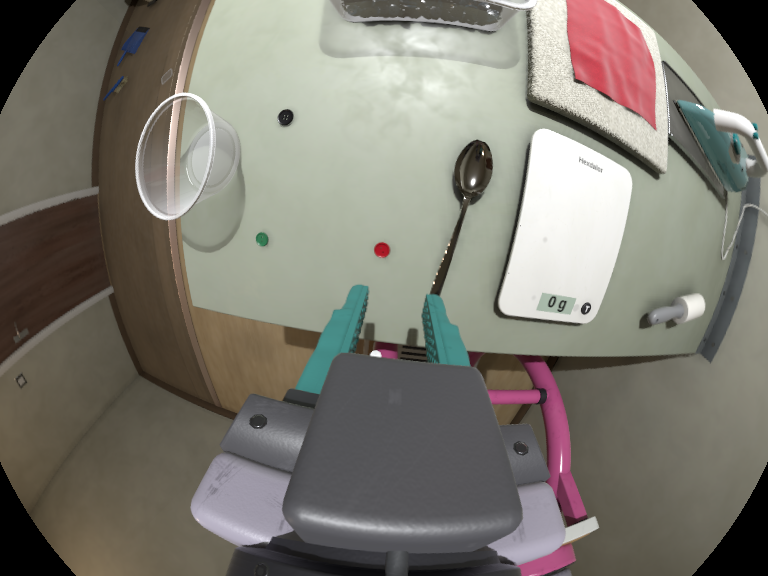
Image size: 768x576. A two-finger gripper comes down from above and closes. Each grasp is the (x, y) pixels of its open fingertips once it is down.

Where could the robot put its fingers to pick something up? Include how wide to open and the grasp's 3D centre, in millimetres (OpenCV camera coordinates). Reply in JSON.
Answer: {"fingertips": [[446, 211], [473, 217]], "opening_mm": 30, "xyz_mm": [80, -77, 250]}

